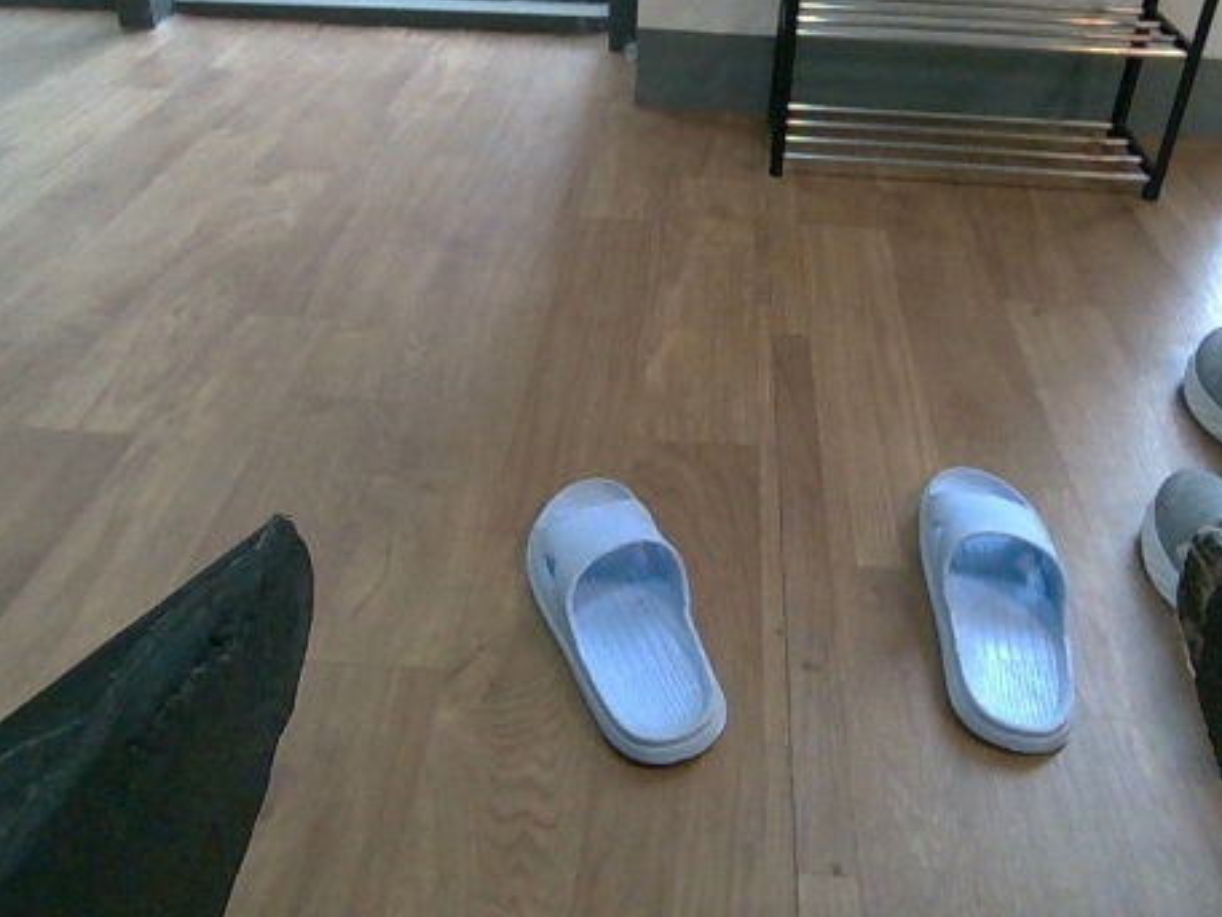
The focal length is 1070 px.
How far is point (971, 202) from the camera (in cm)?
131.2
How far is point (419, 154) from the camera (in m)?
1.412
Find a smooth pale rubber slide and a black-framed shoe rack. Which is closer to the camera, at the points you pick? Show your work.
Smooth pale rubber slide: at (990, 556), depth ≈ 77.5 cm
Black-framed shoe rack: at (1089, 154), depth ≈ 144.9 cm
Depths: 77.5 < 144.9
Closer to the camera: smooth pale rubber slide
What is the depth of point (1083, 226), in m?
1.268
